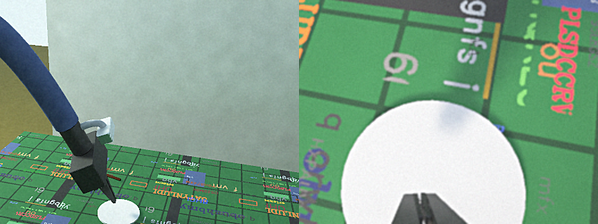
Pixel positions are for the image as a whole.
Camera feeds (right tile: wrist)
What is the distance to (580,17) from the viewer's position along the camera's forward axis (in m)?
0.221

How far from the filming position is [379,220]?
17.6 cm

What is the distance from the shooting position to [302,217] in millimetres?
178

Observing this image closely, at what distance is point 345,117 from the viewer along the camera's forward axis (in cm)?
19.6

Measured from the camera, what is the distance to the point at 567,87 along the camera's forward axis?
206 mm

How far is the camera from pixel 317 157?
0.189m

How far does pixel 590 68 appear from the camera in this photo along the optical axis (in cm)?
21.0

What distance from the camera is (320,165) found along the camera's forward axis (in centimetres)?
18.7
